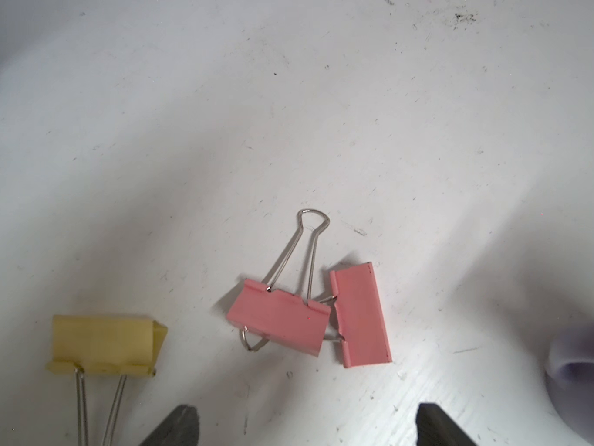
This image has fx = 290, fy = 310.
Prompt: Working rightmost-first in the camera view, which should be grasped before the other, the yellow clip at (99, 345) or the pink binder clip at (268, 312)?
Response: The pink binder clip

Prompt: With col = int(2 * x / width), which index would the yellow clip at (99, 345) get, column 1 or column 0?
Response: Column 0

